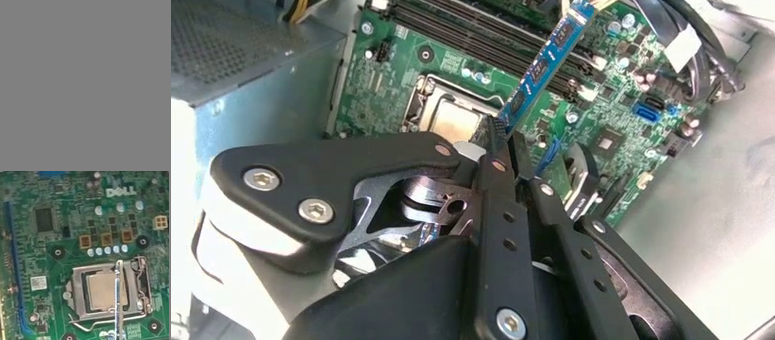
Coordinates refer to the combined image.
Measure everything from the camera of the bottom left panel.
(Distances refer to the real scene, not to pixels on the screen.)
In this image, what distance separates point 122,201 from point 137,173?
0.029 m

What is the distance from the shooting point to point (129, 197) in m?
0.286

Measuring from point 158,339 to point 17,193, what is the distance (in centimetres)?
17.7

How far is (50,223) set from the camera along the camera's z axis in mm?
280

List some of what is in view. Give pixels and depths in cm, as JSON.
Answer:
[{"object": "motherboard", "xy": [85, 226], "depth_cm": 28.2}]

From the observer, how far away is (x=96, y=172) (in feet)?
0.908

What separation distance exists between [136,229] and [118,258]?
3.1cm

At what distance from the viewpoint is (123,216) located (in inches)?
11.20

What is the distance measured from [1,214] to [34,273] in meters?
0.059

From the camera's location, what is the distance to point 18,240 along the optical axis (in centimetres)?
27.9

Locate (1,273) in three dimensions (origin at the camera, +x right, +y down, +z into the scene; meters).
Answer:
(-0.055, 0.012, 0.215)

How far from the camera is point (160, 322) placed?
279 mm

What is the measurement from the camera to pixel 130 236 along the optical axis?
11.01 inches

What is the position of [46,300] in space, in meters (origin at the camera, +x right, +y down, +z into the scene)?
(-0.032, 0.039, 0.276)

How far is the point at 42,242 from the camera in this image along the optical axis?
0.280 meters
